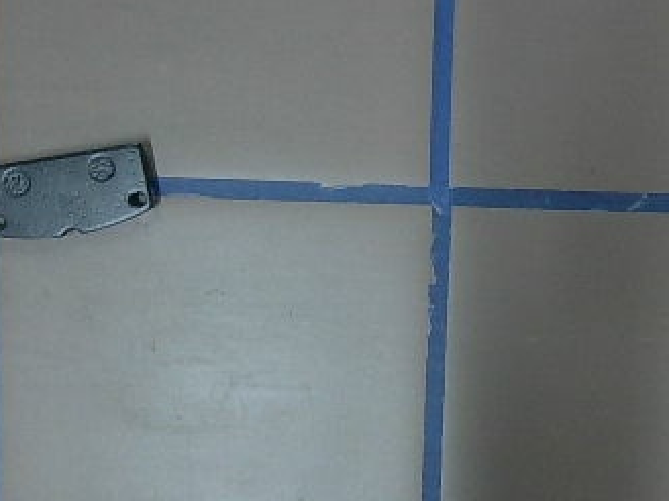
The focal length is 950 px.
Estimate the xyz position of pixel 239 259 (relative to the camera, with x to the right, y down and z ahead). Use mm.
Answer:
(-50, 5, 509)

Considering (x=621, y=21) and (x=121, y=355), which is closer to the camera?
(x=621, y=21)

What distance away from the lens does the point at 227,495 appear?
0.517 meters

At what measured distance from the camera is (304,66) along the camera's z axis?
50.0cm

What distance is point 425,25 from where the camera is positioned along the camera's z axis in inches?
19.40

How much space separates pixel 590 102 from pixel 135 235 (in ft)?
0.815

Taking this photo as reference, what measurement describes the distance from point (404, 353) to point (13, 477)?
0.737ft

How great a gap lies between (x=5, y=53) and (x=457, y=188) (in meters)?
0.245

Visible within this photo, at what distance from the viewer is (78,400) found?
521 mm

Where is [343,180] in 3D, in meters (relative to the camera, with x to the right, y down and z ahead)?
(0.005, -0.037, 0.501)

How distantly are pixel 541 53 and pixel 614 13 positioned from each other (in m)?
0.043

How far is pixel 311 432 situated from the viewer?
0.511 m

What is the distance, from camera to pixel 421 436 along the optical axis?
50.5 centimetres

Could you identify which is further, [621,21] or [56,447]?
[56,447]

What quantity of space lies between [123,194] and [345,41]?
0.456ft

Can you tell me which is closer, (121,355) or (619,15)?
(619,15)

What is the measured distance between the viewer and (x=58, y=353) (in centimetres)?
52.1

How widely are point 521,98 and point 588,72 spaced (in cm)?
3.7

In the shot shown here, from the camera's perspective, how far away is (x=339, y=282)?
505 mm

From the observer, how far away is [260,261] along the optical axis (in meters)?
0.508

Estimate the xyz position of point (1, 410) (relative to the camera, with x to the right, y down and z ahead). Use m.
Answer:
(-0.180, 0.087, 0.525)
